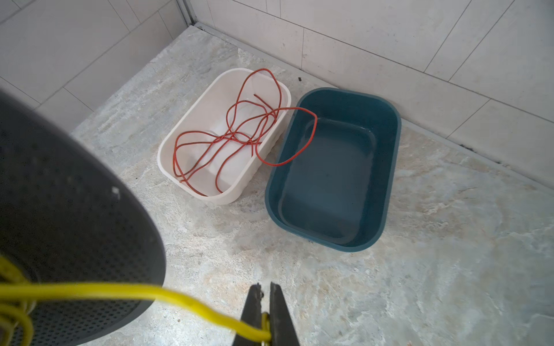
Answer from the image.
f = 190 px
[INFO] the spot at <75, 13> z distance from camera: 431 mm
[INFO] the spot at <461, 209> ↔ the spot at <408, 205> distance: 76 mm
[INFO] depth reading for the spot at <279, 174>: 323 mm
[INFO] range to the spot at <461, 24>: 257 mm
